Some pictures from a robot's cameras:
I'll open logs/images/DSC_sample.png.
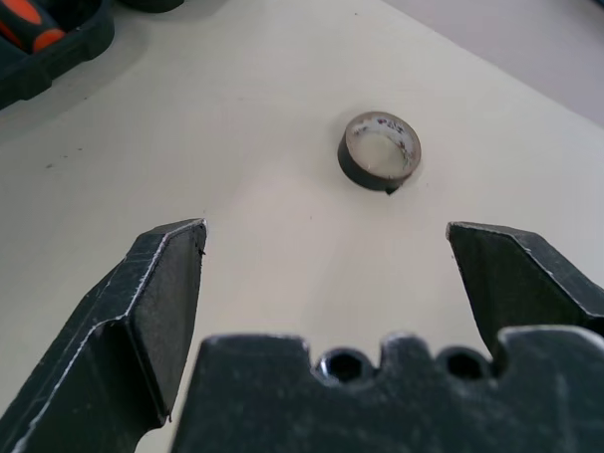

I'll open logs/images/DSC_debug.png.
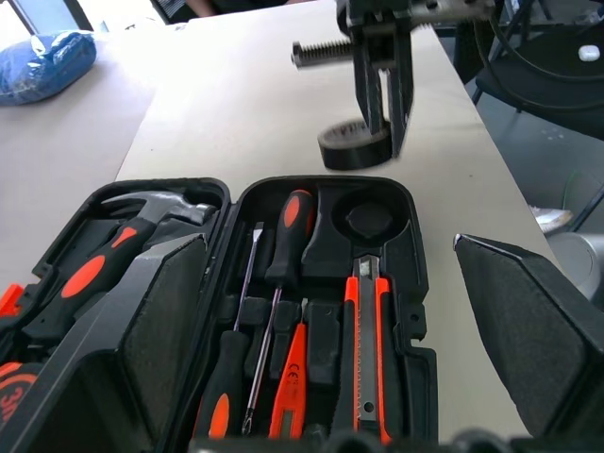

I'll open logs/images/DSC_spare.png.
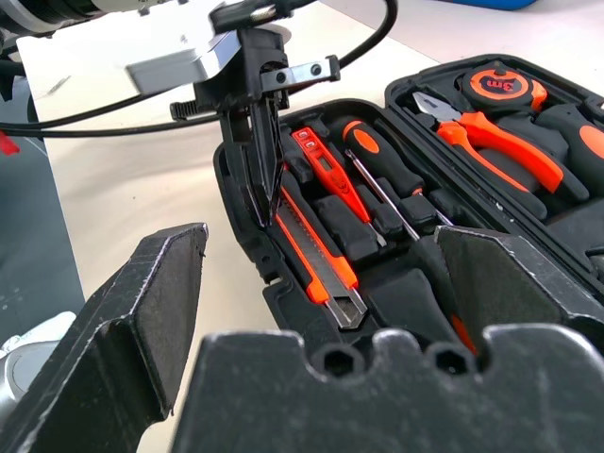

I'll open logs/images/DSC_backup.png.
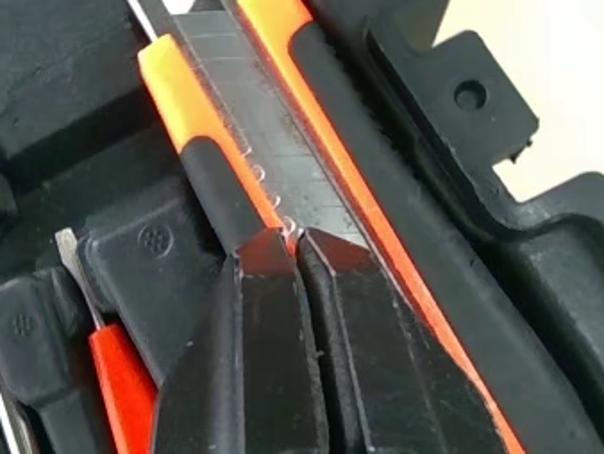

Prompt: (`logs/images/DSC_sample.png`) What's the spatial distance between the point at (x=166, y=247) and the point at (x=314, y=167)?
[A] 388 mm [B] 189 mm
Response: B

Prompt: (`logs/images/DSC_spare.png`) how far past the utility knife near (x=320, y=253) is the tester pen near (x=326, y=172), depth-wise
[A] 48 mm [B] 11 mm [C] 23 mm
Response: A

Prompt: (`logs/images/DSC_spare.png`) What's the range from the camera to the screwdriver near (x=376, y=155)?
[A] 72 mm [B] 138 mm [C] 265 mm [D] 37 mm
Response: C

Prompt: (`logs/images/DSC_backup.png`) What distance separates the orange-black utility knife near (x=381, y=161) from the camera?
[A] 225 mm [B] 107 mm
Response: B

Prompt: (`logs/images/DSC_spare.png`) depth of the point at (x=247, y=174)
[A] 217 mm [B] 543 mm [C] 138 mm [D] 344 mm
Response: A

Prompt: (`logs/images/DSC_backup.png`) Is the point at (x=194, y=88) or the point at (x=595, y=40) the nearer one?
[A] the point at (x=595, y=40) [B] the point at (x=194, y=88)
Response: B

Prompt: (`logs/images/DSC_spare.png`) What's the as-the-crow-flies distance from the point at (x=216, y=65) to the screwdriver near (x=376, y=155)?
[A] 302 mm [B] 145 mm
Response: B

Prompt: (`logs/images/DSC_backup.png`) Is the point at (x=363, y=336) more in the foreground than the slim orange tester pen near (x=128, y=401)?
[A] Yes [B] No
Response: A

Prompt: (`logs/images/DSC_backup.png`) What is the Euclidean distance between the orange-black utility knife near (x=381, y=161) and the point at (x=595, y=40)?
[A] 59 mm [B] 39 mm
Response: A

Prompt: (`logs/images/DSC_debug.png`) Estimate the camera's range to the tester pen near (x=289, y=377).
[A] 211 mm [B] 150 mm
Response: A

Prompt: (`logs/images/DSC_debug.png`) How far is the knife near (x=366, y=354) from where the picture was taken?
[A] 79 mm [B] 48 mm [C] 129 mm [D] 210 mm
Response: D

